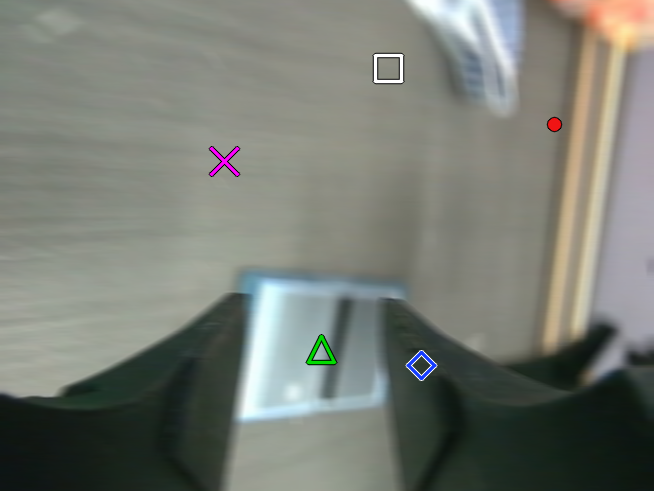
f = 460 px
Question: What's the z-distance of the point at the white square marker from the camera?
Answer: 34.6 cm

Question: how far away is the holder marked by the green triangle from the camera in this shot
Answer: 33.9 cm

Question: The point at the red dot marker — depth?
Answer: 50.6 cm

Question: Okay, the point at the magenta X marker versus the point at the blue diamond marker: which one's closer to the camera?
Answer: The point at the blue diamond marker

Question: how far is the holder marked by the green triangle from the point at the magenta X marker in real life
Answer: 15.3 cm

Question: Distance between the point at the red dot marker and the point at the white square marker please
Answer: 26.0 cm

